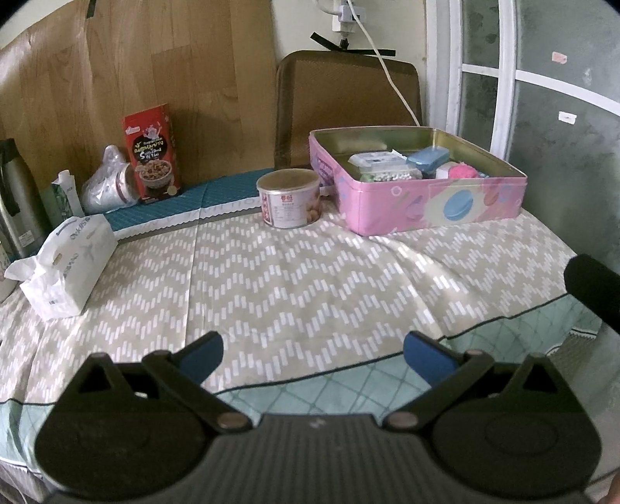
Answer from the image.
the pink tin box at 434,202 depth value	329 mm
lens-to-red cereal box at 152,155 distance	443 mm
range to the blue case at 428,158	481 mm
